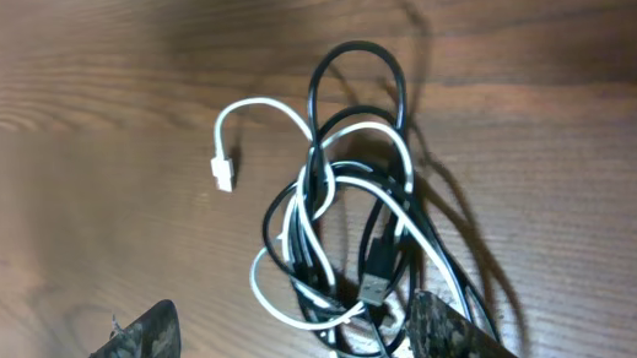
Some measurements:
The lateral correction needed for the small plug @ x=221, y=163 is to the left.
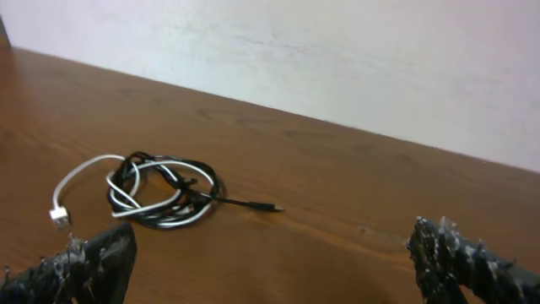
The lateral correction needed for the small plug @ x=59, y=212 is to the left.
